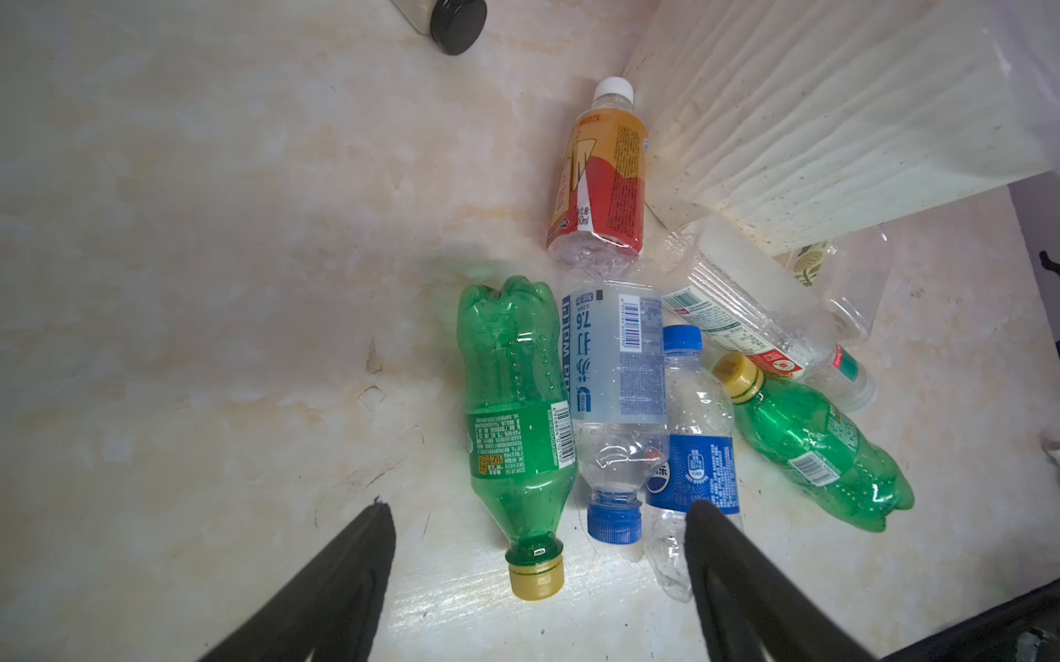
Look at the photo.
| the green bottle at <520, 439> width | 54 mm |
| farther target (the black lid, the yellow cap at <535, 580>) | The black lid |
| sensor-to-blue-capped bottle at <697, 474> distance | 217 mm |
| range to the green bottle at <520, 439> | 183 mm |
